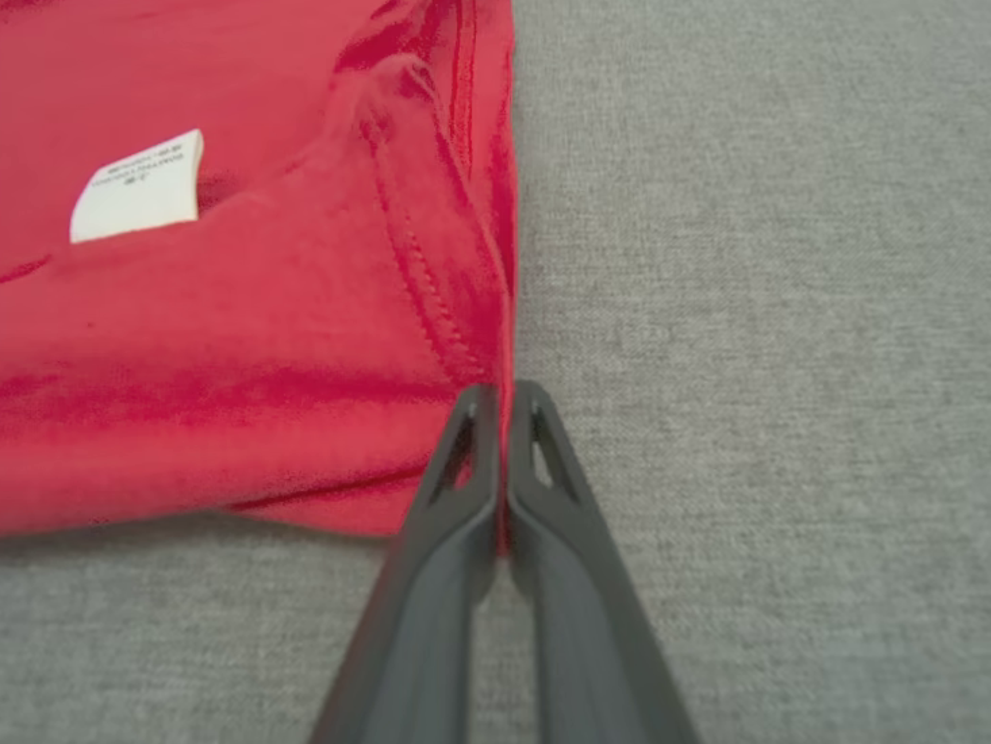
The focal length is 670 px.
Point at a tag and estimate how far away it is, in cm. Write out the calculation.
Pixel: (137, 196)
Endpoints: (78, 197), (197, 174)
Apparent span = √((197 - 78)² + (197 - 174)²) = 121 px
True span ≈ 2.8 cm
Distance = focal length × true span / apparent span = 670 × 2.8 / 121 = 15.5 cm
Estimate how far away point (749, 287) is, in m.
0.14
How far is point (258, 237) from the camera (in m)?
0.13
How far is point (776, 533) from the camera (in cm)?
11.1
